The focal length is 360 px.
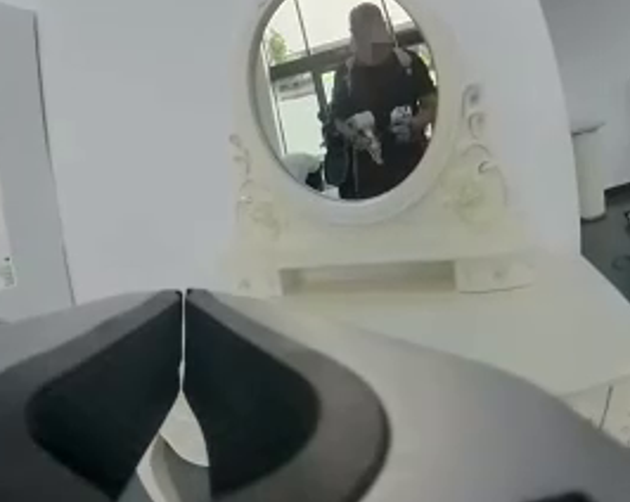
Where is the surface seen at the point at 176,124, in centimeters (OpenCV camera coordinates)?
(-39.0, -35.3, 93.3)

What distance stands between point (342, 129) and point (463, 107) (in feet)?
0.93

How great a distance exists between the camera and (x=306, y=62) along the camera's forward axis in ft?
2.70

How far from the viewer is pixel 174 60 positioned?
868 mm

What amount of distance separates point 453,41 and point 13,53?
149.7 cm

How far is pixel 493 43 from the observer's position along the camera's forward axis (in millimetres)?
712

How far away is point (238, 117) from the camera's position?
2.874ft

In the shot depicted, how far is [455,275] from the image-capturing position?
0.79 m

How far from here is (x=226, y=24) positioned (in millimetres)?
802

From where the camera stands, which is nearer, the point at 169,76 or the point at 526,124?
the point at 526,124

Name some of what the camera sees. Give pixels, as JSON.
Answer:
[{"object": "oval mirror", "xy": [354, 88]}]

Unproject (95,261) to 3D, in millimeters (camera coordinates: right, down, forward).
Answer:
(-788, 85, 1195)

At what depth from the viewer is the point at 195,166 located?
37.90 inches

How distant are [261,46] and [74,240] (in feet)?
3.35

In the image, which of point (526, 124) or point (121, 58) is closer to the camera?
point (526, 124)

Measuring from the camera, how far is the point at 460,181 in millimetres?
826

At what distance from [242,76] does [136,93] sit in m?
0.39
